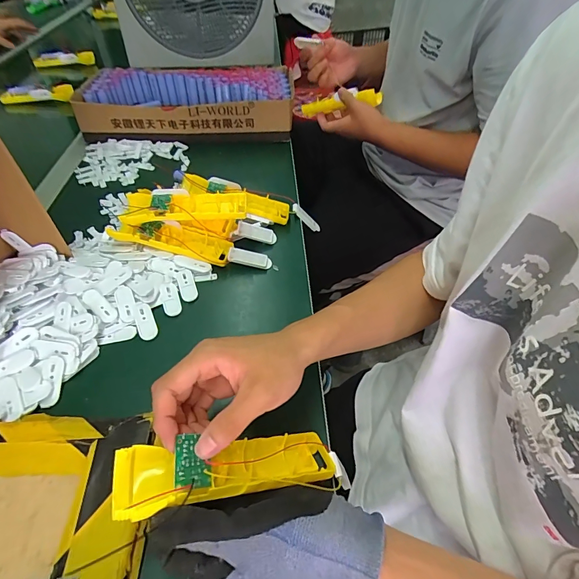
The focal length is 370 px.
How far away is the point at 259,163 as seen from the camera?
2.305 ft

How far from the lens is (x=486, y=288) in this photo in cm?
28.0

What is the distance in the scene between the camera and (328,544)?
0.734ft

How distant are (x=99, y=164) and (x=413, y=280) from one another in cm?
56.6

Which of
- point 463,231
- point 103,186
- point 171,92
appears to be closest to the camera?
point 463,231

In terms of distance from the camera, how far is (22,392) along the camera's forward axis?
346 mm

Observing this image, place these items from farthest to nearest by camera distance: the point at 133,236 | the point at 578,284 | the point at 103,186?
1. the point at 103,186
2. the point at 133,236
3. the point at 578,284

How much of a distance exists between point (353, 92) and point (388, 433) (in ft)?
1.967

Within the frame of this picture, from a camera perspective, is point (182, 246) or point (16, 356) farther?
point (182, 246)

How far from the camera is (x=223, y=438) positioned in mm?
258

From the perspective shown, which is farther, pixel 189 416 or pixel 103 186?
pixel 103 186

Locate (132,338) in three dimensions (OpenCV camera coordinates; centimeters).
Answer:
(-17.3, 5.4, 40.6)

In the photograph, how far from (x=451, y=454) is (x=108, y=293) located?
400 millimetres

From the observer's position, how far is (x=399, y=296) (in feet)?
1.297

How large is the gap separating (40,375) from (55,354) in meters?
0.022

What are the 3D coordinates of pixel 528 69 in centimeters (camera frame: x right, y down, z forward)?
(16.4, -15.1, 25.2)

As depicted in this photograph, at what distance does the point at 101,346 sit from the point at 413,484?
14.07 inches

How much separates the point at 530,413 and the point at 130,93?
88.9cm

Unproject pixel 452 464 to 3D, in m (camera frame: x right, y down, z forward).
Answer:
(0.152, 0.162, 0.342)

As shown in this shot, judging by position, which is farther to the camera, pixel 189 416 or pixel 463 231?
pixel 463 231

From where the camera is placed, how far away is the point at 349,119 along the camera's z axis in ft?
2.293

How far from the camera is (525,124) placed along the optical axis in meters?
0.252

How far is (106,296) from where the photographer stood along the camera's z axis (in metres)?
0.425
